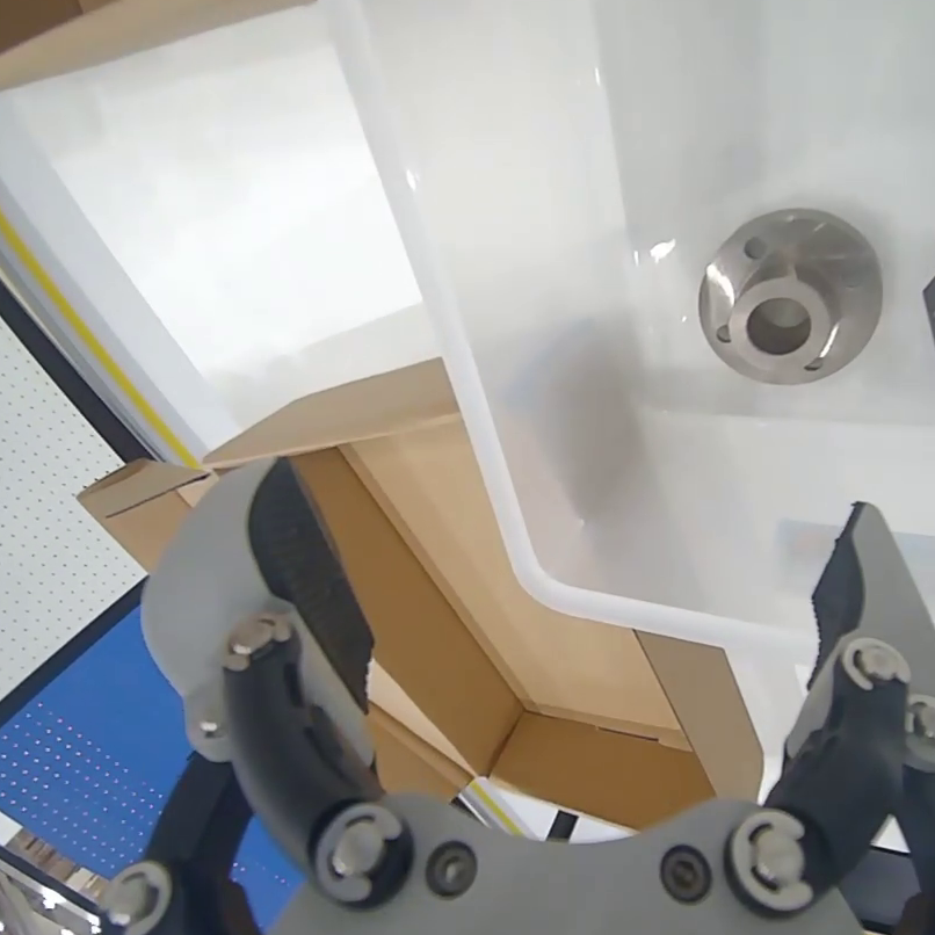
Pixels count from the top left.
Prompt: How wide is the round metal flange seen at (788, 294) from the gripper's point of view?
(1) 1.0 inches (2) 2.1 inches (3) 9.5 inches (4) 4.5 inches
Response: (2) 2.1 inches

